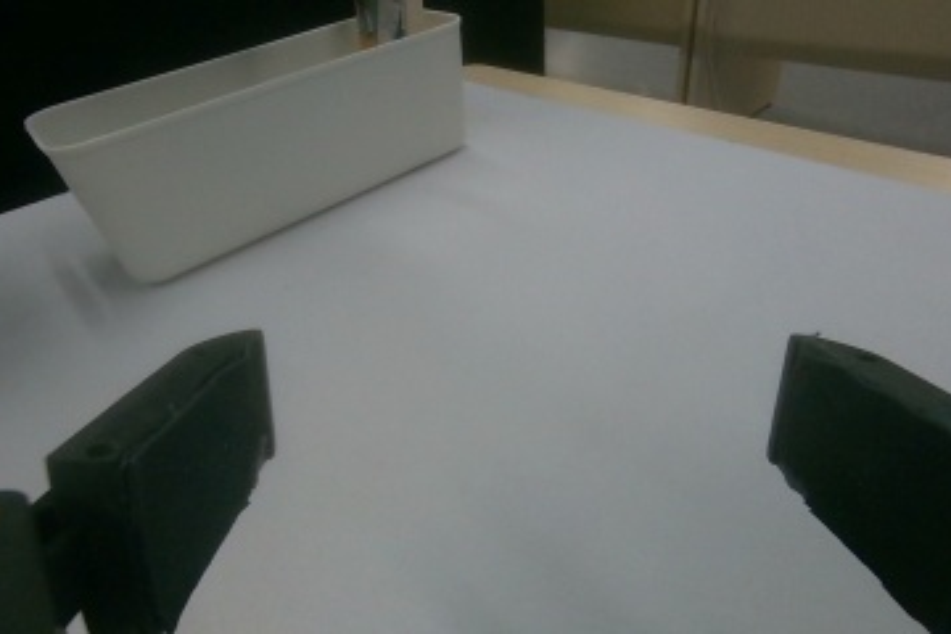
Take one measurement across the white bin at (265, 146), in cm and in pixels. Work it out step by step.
Physical size ≈ 26.1 cm
Opposite edges: (82, 202), (461, 70)
Size in the image = √((461 − 82)² + (202 − 70)²) = 401 px
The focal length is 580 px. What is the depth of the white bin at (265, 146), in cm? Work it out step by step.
Distance = focal length × physical size ÷ size in the image = 580 × 26.1 ÷ 401 = 37.8 cm
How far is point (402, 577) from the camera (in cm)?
19.7
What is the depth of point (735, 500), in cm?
20.4
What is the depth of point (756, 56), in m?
1.623
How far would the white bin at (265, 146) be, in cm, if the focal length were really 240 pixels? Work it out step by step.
Distance = focal length × physical size ÷ size in the image = 240 × 26.1 ÷ 401 = 15.6 cm
